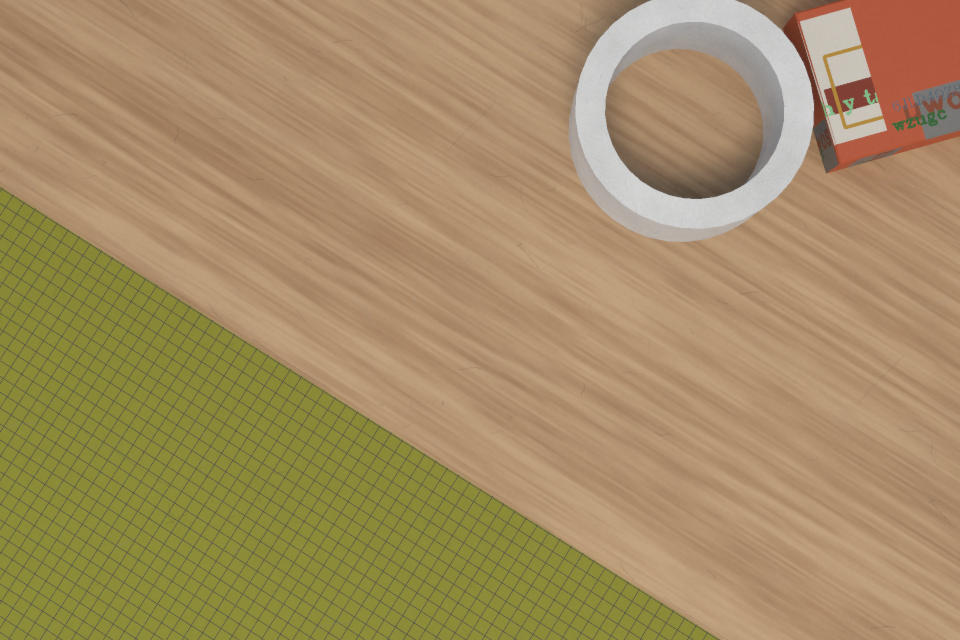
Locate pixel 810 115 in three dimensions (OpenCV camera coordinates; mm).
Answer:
(140, -87, 652)

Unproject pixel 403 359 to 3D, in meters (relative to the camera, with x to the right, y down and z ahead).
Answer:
(-0.034, 0.018, 0.692)

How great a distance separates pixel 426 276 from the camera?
695 mm

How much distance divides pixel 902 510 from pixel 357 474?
75.6cm

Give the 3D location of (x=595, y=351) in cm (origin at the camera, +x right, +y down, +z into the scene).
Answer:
(5.2, 1.4, 69.3)

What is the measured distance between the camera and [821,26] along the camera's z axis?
2.212 ft

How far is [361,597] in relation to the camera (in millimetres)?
1374

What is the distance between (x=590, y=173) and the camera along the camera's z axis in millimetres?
660

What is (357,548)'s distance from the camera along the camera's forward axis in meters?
1.377

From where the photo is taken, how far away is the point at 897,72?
0.673m

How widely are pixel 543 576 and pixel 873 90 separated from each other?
785 mm

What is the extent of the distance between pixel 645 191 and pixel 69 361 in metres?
0.864

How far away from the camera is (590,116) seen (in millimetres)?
651

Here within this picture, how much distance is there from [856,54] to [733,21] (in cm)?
6.1

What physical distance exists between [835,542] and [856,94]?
19.8cm

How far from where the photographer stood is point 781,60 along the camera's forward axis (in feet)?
2.143

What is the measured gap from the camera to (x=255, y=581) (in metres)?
1.375

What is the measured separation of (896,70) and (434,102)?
8.06 inches
